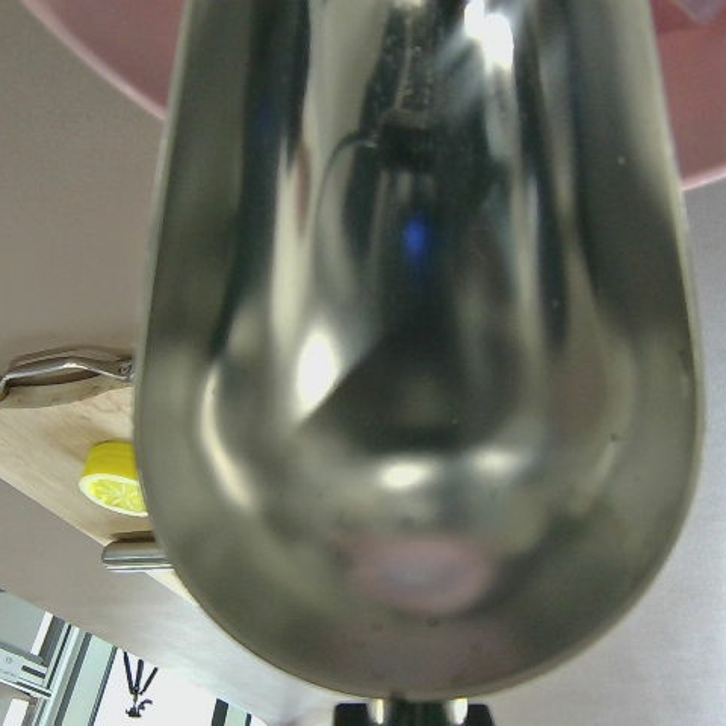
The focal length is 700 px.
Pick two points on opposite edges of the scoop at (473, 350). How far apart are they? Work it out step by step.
Physical span ≈ 10.4 cm
Opposite edges: (141, 350), (694, 350)
Span in the image = 694 - 141 = 553 px
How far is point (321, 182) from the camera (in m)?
0.116
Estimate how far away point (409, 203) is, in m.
0.115
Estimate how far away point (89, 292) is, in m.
0.351
